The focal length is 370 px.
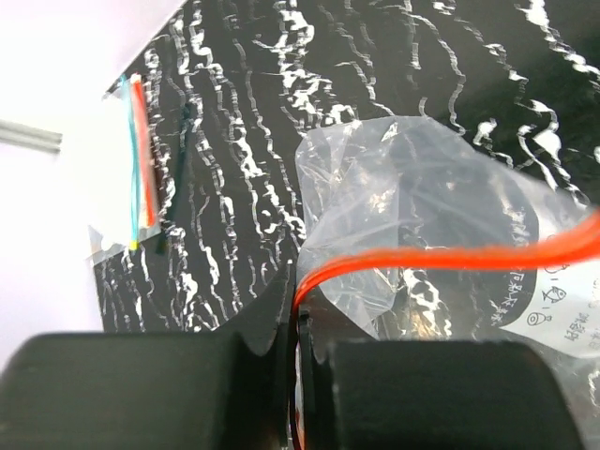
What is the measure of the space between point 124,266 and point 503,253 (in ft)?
1.80

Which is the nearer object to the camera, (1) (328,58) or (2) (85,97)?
(1) (328,58)

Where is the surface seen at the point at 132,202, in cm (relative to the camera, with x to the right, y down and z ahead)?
(-25.2, -3.9, 54.4)

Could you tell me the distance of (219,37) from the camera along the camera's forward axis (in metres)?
0.51

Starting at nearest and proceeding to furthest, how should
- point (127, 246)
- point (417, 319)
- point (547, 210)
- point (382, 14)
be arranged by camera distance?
point (547, 210) < point (417, 319) < point (382, 14) < point (127, 246)

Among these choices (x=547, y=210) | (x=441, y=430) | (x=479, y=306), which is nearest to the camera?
(x=441, y=430)

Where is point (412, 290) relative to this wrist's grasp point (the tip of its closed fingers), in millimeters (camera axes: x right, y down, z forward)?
(105, 38, 191)

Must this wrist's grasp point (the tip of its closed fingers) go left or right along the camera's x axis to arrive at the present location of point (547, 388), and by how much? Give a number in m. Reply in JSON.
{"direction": "right", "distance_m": 0.023}

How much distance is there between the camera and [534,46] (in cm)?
29.7

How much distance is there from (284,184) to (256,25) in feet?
0.72

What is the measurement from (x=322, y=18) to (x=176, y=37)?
0.27 meters

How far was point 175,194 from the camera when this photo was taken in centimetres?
53.8

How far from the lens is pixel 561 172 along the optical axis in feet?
0.93

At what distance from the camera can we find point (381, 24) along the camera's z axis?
1.230ft

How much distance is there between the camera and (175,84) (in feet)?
1.83

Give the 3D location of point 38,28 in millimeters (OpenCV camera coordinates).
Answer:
(-386, -294, 532)

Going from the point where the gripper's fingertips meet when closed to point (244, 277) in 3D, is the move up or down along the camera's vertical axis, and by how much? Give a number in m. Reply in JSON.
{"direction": "down", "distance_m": 0.041}

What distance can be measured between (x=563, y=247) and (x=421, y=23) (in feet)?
0.79

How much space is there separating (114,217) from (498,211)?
1.753ft

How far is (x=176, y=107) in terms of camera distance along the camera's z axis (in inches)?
21.74

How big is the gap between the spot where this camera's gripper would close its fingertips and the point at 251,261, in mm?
307

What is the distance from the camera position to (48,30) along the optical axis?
539 mm

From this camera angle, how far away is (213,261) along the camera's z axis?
1.593 feet

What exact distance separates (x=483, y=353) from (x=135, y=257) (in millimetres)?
621

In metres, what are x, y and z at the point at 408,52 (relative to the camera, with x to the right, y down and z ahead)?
(0.105, -0.172, 0.356)

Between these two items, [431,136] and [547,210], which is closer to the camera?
[547,210]

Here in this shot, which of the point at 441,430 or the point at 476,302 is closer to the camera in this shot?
the point at 441,430
